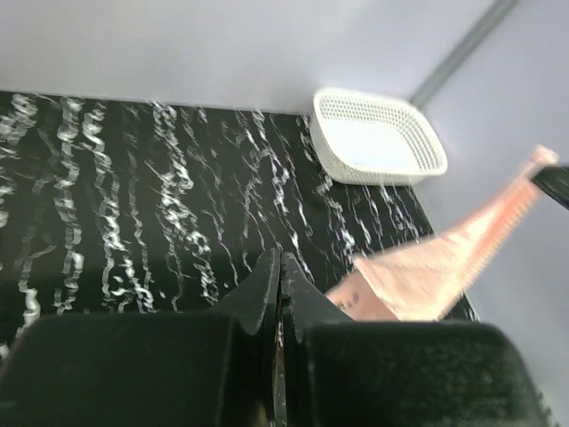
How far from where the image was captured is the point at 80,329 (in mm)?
33

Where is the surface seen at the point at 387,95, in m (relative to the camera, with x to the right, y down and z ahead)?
(0.270, -0.323, 0.919)

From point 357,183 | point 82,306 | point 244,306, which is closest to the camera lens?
point 244,306

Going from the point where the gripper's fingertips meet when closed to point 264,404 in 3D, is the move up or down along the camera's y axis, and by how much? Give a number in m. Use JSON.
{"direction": "down", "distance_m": 0.018}

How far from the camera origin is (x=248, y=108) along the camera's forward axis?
0.815 metres

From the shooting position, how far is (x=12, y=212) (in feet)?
1.681

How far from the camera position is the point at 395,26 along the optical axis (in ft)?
2.365

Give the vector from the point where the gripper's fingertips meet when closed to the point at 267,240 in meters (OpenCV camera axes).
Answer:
(-0.033, 0.026, 0.509)

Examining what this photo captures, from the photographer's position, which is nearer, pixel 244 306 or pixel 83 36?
pixel 244 306

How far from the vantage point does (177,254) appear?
1.893ft

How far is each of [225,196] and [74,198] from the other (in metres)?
0.253

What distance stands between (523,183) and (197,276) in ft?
1.526

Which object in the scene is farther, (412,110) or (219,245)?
(412,110)

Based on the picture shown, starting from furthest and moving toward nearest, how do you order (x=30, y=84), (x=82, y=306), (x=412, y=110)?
(x=412, y=110)
(x=30, y=84)
(x=82, y=306)

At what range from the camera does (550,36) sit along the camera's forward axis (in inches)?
26.42

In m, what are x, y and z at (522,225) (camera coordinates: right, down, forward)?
(0.505, 0.019, 0.733)

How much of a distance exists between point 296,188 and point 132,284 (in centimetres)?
37.8

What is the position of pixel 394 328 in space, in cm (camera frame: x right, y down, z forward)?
(1.1, 1.1, 3.3)

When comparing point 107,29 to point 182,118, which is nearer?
point 107,29

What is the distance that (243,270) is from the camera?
1.981ft

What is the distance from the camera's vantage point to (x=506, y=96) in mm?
751

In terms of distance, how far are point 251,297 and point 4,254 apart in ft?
1.802

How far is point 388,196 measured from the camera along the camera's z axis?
0.854 m

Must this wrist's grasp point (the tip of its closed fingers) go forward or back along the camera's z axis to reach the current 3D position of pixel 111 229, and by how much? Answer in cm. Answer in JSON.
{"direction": "forward", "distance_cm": 40.8}

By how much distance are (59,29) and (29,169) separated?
8.90 inches

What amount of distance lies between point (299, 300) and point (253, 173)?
64.9 centimetres

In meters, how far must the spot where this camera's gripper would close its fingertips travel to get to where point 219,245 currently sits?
0.481
